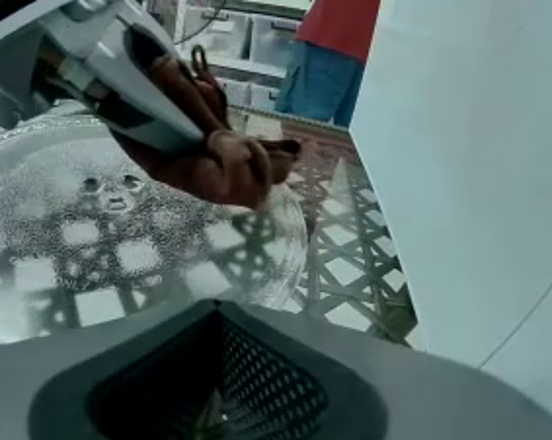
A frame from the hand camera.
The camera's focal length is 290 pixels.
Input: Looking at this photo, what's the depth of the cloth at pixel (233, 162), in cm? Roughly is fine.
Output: 17 centimeters
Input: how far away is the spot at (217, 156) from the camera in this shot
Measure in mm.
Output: 179 millimeters
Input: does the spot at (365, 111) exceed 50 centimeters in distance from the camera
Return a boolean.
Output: False
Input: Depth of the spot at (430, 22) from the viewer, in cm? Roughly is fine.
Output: 17 centimeters
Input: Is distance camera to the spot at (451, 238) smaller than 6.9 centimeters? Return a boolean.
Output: False
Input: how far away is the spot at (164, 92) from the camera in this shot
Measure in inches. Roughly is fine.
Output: 6 inches
